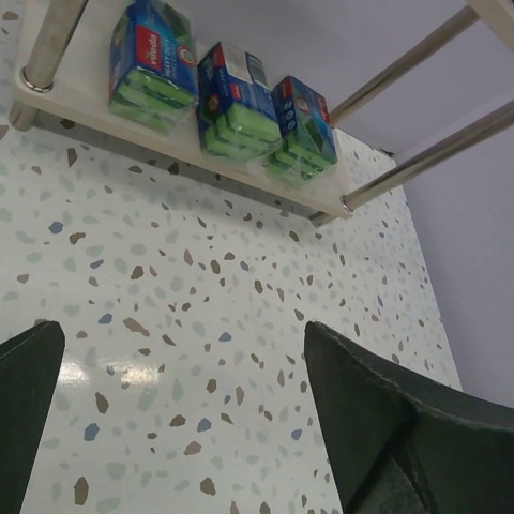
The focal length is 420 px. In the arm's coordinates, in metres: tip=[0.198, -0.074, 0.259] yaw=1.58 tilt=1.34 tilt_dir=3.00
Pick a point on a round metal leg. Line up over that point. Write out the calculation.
Round metal leg: pixel (23, 115)
Going straight down, the gripper lands at: (17, 404)
Offset right in the picture ≈ -0.050 m
Offset up in the picture ≈ 0.268 m
Picture right, in the arm's axes = (cos(yaw), sin(yaw)) = (cos(1.58), sin(1.58)) = (-0.009, 1.000)
Picture up, in the arm's axes = (-sin(yaw), cos(yaw)) = (-1.000, -0.009)
Move = offset right × picture right + offset up × picture up = -0.050 × (-0.009, 1.000) + 0.268 × (-1.000, -0.009) = (-0.268, -0.052) m
New position = tip + move = (0.198, -0.074) + (-0.268, -0.052) = (-0.070, -0.126) m
Distance to move = √((-0.268)² + (-0.052)²) = 0.273 m
Lined up already (within 0.02 m)? 0.273 ≥ 0.02, so no
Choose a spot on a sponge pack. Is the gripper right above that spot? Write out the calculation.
Sponge pack: pixel (153, 86)
Going straight down, the gripper lands at: (17, 404)
Offset right in the picture ≈ 0.046 m
Offset up in the picture ≈ 0.281 m
Picture right, in the arm's axes = (cos(yaw), sin(yaw)) = (cos(1.58), sin(1.58)) = (-0.009, 1.000)
Picture up, in the arm's axes = (-sin(yaw), cos(yaw)) = (-1.000, -0.009)
Move = offset right × picture right + offset up × picture up = 0.046 × (-0.009, 1.000) + 0.281 × (-1.000, -0.009) = (-0.281, 0.043) m
New position = tip + move = (0.198, -0.074) + (-0.281, 0.043) = (-0.083, -0.031) m
Distance to move = √((-0.281)² + 0.043²) = 0.284 m
Lined up (within 0.02 m)? 0.284 ≥ 0.02, so no
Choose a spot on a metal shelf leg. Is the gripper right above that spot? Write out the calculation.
Metal shelf leg: pixel (65, 21)
Going straight down, the gripper lands at: (17, 404)
Offset right in the picture ≈ -0.046 m (as if seen from straight overhead; perspective puts the point's pixel right of the landing spot)
Offset up in the picture ≈ 0.268 m
Picture right, in the arm's axes = (cos(yaw), sin(yaw)) = (cos(1.58), sin(1.58)) = (-0.009, 1.000)
Picture up, in the arm's axes = (-sin(yaw), cos(yaw)) = (-1.000, -0.009)
Move = offset right × picture right + offset up × picture up = -0.046 × (-0.009, 1.000) + 0.268 × (-1.000, -0.009) = (-0.268, -0.048) m
New position = tip + move = (0.198, -0.074) + (-0.268, -0.048) = (-0.070, -0.122) m
Distance to move = √((-0.268)² + (-0.048)²) = 0.272 m
Lined up (within 0.02 m)? 0.272 ≥ 0.02, so no
